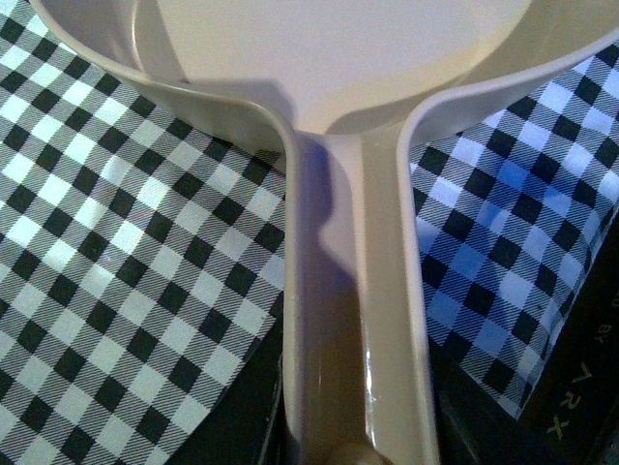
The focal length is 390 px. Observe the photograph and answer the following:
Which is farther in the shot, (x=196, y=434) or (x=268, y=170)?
(x=268, y=170)

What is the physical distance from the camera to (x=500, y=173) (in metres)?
0.156

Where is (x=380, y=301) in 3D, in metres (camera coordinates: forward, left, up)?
(0.087, -0.016, -0.014)

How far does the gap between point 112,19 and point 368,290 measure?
0.153 m

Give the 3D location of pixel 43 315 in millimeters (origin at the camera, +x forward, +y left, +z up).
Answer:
(150, 104, -30)

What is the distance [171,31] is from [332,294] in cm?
14.3

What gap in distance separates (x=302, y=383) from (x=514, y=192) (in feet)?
0.410

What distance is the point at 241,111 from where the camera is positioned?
96 millimetres

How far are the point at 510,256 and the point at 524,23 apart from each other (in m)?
0.097

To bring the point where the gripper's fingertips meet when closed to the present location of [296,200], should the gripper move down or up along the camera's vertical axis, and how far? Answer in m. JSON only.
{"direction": "up", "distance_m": 0.030}

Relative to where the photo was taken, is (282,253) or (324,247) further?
(282,253)

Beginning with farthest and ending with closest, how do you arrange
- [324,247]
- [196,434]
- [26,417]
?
[26,417] > [324,247] > [196,434]

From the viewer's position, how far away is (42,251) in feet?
0.511

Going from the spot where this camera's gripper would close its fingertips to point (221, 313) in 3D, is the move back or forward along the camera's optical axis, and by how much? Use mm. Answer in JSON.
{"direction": "forward", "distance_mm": 44}

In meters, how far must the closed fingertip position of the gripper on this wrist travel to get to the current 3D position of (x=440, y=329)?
0.059

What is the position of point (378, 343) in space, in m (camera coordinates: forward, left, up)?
(0.086, -0.016, -0.023)

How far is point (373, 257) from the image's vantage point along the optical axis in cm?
9.3

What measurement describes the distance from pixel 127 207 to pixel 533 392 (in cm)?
17.8

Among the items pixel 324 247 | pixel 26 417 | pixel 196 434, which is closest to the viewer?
pixel 196 434

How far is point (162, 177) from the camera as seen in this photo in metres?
0.159

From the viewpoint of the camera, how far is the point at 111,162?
0.162 metres

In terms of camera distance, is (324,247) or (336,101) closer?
(324,247)

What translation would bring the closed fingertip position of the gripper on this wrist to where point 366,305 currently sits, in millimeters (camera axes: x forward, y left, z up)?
(-9, -5, 5)

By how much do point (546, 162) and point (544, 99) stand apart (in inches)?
1.12

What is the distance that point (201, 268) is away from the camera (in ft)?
0.491

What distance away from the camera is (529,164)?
0.156 metres

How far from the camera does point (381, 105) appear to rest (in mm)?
153
